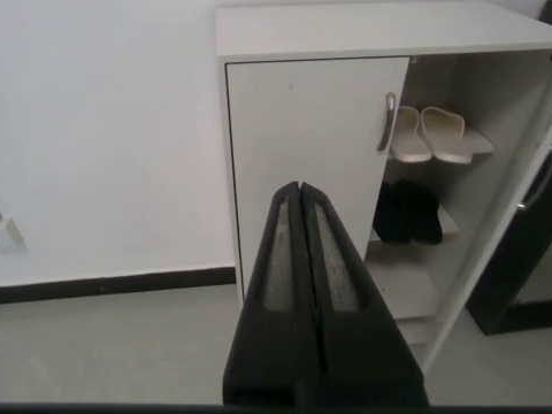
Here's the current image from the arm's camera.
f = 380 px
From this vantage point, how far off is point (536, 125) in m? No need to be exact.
Around 0.57 m.

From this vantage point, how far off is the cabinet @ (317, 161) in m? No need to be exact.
Around 0.54 m.

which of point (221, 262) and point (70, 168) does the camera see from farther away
Point (221, 262).

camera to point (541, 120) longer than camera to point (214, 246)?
No.

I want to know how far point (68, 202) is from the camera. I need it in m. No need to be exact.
Around 0.83 m.

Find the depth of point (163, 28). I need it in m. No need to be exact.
Around 0.64 m.

